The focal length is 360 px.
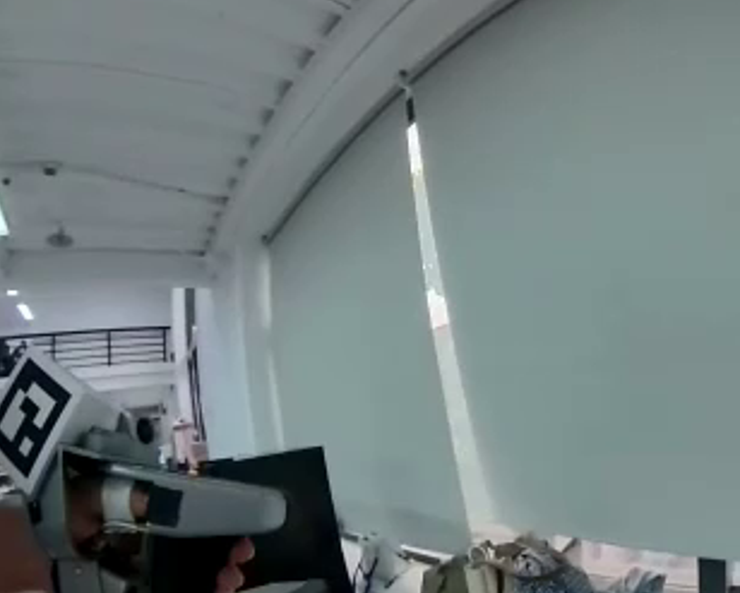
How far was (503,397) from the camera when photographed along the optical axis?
104.4 centimetres

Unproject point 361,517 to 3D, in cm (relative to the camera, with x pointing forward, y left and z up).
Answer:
(177.0, 12.0, -116.0)

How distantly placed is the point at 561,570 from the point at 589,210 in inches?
37.68

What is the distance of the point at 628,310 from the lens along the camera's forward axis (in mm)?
736

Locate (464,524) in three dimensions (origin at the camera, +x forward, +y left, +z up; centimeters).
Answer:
(114.9, -30.7, -85.0)

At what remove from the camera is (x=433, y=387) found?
134.1cm

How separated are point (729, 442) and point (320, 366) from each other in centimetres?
198.6

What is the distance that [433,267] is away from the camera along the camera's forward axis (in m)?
1.394

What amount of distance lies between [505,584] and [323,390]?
153.1 centimetres

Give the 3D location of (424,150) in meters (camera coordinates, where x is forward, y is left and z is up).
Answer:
(1.538, -0.191, 0.607)

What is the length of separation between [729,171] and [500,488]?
44.32 inches

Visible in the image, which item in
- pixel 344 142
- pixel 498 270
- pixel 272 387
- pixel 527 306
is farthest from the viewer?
pixel 272 387

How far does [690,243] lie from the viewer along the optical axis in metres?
0.624

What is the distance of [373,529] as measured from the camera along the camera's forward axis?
1.671 m

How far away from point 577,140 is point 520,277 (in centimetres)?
43.8

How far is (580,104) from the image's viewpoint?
0.942 meters

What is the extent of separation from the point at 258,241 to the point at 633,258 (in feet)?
9.276

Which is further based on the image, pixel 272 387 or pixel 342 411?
pixel 272 387

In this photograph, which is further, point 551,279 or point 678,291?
point 551,279

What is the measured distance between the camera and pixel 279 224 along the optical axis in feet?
9.451

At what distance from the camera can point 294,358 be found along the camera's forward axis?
2478mm

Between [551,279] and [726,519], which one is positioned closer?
[726,519]

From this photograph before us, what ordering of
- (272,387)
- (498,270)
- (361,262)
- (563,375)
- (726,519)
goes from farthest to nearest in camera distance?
(272,387) > (361,262) > (498,270) > (563,375) > (726,519)
